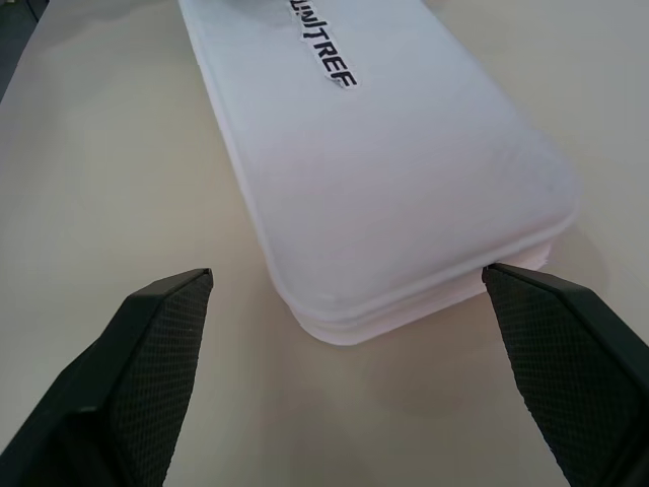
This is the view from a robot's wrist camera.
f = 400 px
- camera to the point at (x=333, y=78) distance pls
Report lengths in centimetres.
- 14.0cm
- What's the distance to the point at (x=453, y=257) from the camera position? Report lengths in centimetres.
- 9.8cm
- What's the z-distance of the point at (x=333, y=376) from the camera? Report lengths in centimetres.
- 10.9cm
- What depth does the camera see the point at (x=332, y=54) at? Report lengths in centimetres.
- 14.9cm
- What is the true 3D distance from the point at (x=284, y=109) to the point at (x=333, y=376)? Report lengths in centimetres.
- 8.5cm
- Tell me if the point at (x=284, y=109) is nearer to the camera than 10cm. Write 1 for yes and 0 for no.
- 0
